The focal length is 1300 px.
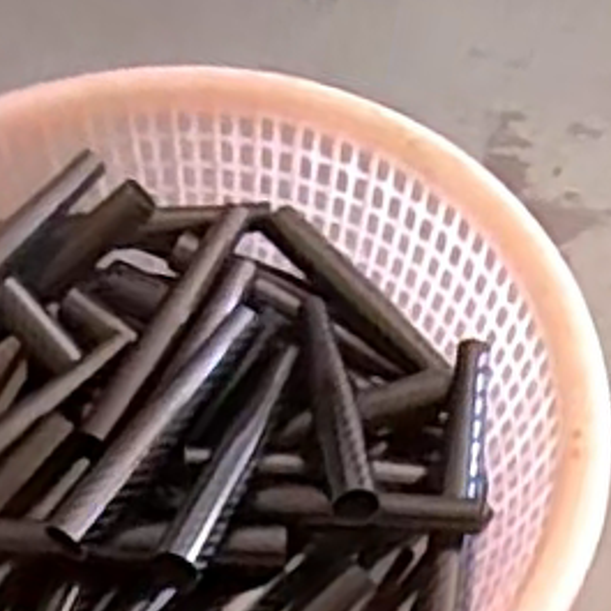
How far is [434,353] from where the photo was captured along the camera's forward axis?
661 millimetres

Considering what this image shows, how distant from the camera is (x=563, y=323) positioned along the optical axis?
0.585 metres

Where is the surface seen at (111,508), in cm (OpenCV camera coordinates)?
(-8.6, 9.0, 56.9)

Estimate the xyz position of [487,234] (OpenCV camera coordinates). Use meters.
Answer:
(0.087, -0.034, 0.631)

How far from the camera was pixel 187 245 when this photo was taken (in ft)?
2.246

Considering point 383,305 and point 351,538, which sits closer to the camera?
point 351,538

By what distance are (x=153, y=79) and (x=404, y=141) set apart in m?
0.137

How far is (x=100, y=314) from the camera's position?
67.3cm

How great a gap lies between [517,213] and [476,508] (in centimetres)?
14.3

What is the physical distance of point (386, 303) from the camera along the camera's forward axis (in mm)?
683

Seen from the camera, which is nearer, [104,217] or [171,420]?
[171,420]

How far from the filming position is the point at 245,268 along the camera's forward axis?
2.200 feet

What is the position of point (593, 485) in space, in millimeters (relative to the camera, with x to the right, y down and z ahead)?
(120, 75, 539)

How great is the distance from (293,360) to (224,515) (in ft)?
0.345

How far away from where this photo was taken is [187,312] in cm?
65.6

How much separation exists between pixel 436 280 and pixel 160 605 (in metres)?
0.218

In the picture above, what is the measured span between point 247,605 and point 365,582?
0.054 m

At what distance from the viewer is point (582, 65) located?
0.861 metres

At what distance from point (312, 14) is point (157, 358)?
35.1 cm

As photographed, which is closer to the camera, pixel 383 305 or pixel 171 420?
pixel 171 420

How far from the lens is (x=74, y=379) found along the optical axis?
64.3 centimetres
